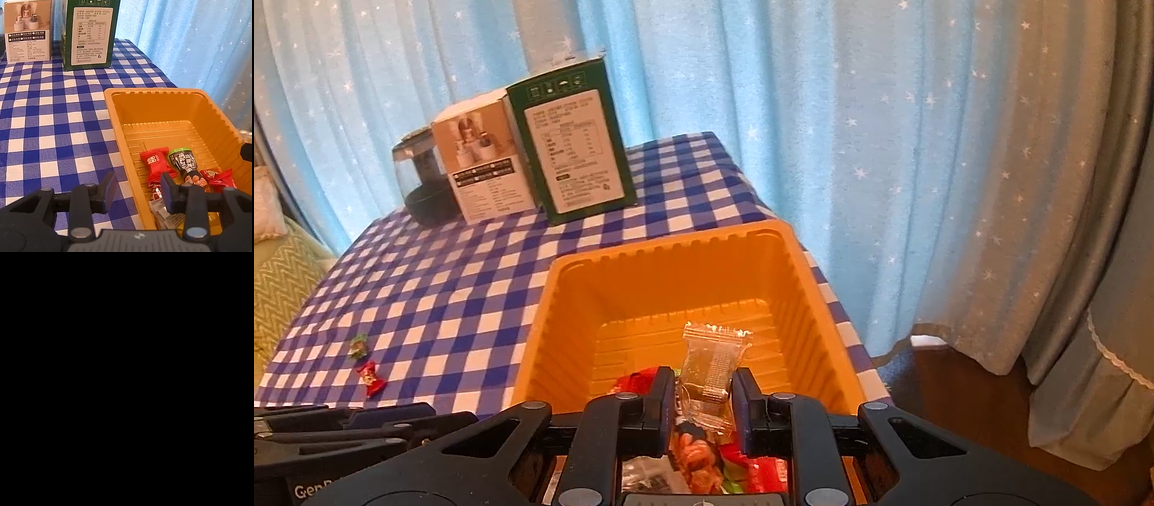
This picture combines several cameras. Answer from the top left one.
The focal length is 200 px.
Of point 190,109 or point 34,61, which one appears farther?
point 34,61

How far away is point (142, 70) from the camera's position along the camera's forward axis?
21.53 inches

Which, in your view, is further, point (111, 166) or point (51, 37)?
point (51, 37)

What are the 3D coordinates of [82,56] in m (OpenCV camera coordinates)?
(-0.112, -0.177, 0.475)

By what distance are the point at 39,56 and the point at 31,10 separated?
0.450 ft

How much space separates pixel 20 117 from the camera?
342mm

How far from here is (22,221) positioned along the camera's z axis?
61 millimetres

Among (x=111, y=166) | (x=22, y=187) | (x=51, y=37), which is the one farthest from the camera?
(x=51, y=37)

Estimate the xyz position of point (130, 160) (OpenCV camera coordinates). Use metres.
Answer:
(0.005, 0.042, 0.237)

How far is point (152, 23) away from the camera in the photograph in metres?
0.768

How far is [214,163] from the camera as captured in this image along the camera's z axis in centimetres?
33.5

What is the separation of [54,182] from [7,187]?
7.5 cm

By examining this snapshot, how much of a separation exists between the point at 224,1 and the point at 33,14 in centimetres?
73.0

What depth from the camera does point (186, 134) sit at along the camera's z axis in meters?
0.384

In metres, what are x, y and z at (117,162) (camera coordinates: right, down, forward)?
(-0.013, 0.057, 0.311)

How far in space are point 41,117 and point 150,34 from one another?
652 mm

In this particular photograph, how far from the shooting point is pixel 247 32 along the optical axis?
771mm

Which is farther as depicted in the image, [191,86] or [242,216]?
[191,86]

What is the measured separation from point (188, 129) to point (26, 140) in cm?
31.2

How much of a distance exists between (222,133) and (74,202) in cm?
32.2

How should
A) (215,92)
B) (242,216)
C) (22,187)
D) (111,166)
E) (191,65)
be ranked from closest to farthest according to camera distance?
1. (242,216)
2. (22,187)
3. (111,166)
4. (191,65)
5. (215,92)

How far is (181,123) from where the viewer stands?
15.93 inches

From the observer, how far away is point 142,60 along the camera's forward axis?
0.594m
